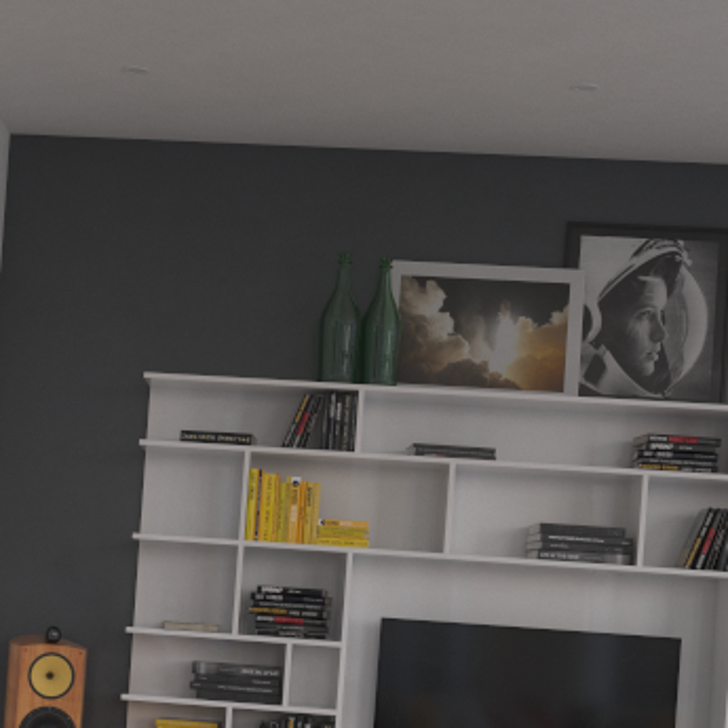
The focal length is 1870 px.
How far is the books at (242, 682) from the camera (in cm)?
709.2
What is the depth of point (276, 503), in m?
7.054
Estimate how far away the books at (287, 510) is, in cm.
705.5
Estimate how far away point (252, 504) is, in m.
7.042
